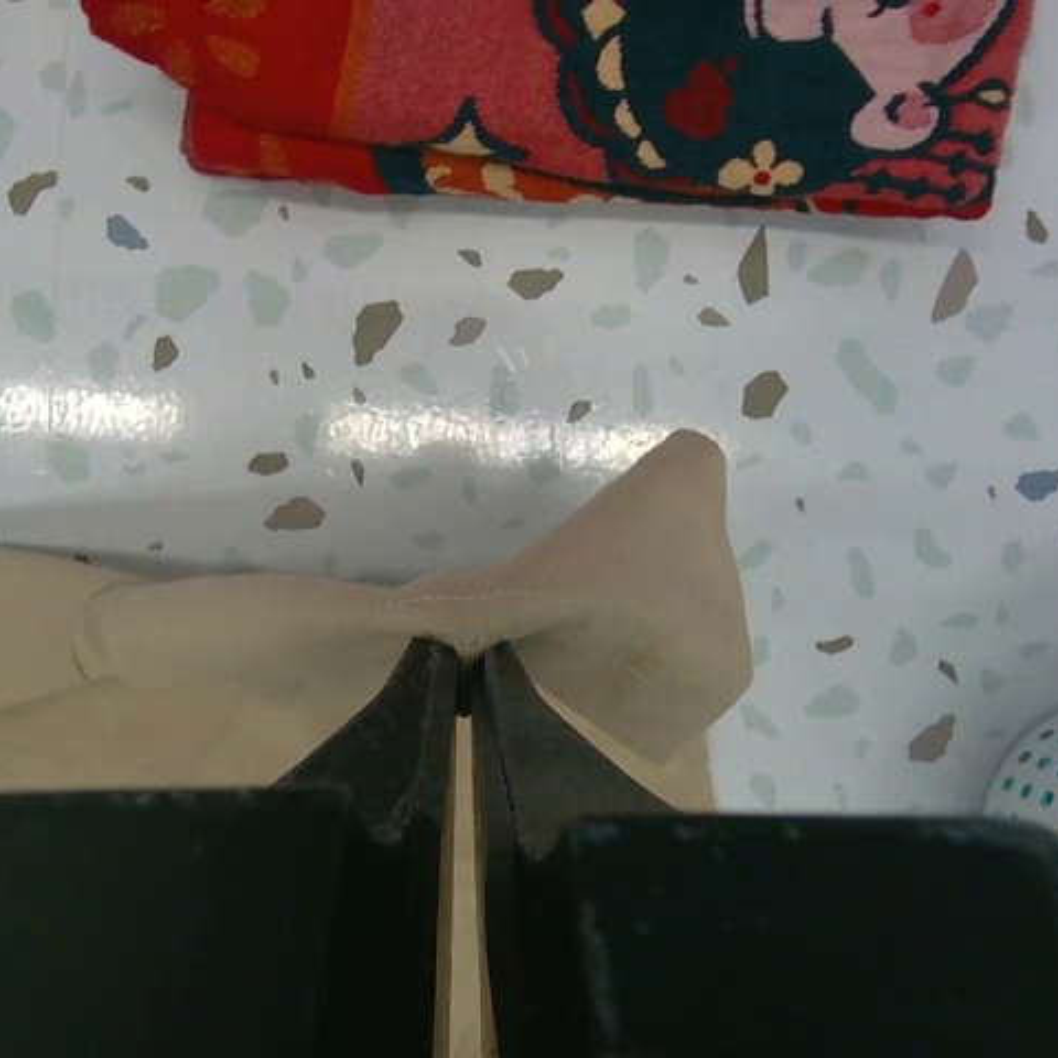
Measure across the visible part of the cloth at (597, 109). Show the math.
Real size: about 25.0 cm
Edge pixels: (188, 109), (1008, 109)
Apparent size = 1008 - 188 = 820 px
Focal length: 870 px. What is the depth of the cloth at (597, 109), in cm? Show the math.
Depth = focal length * real size / apparent size = 870 * 25.0 / 820 = 26.5 cm
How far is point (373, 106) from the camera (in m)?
0.25
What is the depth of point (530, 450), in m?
0.31
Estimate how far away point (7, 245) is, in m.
0.29
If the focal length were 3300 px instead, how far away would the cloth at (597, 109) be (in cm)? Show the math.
Depth = focal length * real size / apparent size = 3300 * 25.0 / 820 = 100.6 cm
